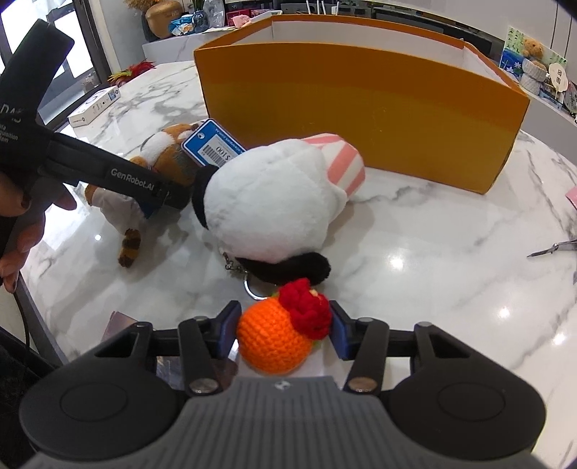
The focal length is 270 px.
1. what is distance of the white carton at [95, 106] to the camera
Write numbers in words.
forty-one centimetres
2. what is distance of the spot at pixel [112, 246] to the camera
Write numbers in words.
twenty-one centimetres
3. what is distance of the spot at pixel [353, 313] to the camera
Write numbers in words.
seventeen centimetres
4. what is distance of the spot at pixel [352, 259] to the camera
Write numbers in words.
nineteen centimetres
5. what is distance of the spot at pixel [227, 110] to the camera
Write numbers in words.
twenty-three centimetres
6. what is distance of the spot at pixel [420, 153] to the camera
Write numbers in words.
twenty-one centimetres
7. At what distance from the camera does the spot at pixel [146, 59] appear? Write numbers in words.
one hundred seventy-nine centimetres
